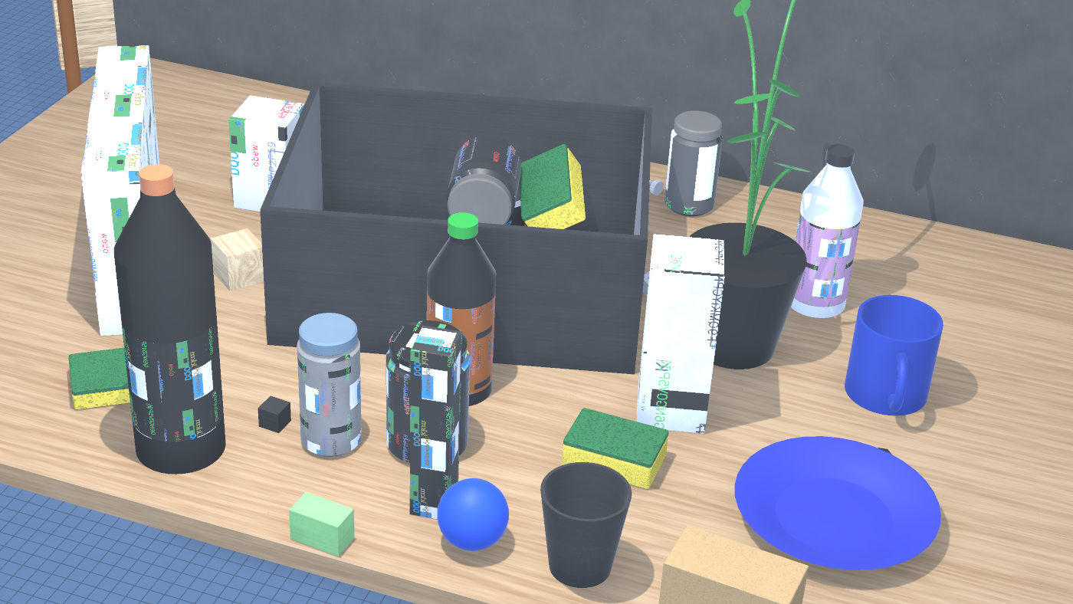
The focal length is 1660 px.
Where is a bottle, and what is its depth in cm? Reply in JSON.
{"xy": [828, 235], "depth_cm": 184.3}
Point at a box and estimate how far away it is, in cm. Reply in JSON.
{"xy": [259, 146], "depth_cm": 199.1}
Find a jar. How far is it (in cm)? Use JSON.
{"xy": [485, 180], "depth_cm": 183.0}
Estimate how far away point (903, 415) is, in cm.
175.5
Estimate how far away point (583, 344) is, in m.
1.778
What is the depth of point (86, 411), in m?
1.697
